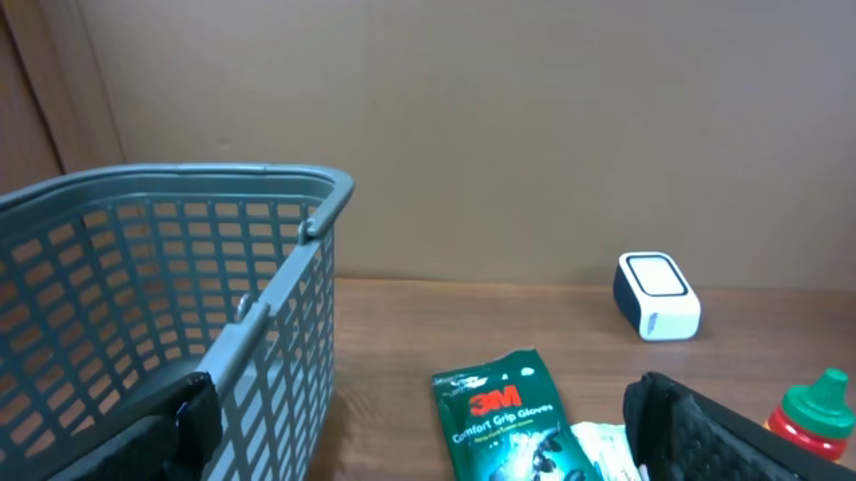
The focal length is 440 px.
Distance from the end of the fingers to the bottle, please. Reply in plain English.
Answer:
Around 14.7 in, I'd say.
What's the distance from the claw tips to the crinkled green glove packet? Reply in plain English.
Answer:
15.3 in, roughly.
